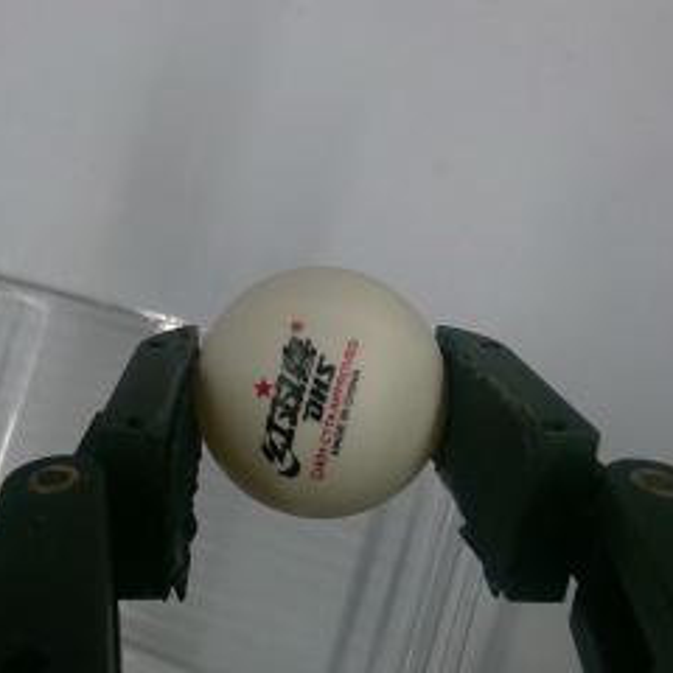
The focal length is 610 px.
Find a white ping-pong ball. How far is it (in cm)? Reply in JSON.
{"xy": [318, 365], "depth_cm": 7.4}
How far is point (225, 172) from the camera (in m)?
0.303
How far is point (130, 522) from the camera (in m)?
0.069
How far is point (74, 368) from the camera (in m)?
0.310
